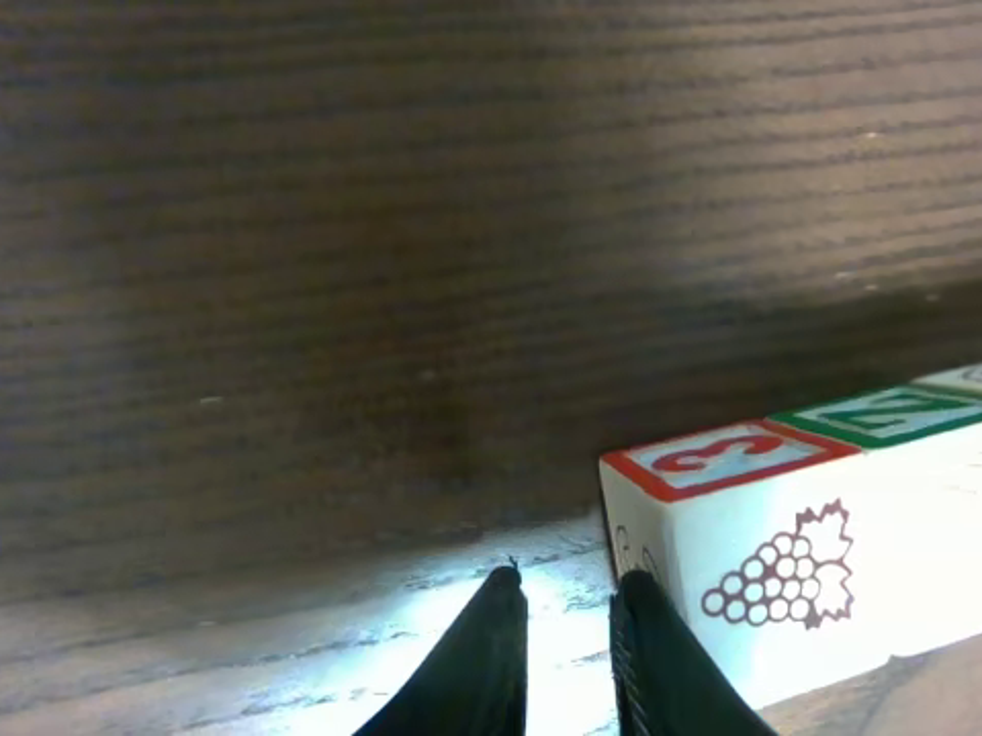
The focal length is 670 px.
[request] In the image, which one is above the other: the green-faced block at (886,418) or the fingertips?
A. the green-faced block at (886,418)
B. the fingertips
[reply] A
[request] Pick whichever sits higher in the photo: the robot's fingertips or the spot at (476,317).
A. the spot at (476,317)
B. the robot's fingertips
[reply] A
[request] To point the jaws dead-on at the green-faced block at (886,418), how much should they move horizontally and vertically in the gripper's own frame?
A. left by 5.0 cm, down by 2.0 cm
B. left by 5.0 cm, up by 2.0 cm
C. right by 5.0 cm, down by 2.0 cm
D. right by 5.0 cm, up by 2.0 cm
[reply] D
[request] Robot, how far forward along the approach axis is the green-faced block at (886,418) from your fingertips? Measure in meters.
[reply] 0.018 m.
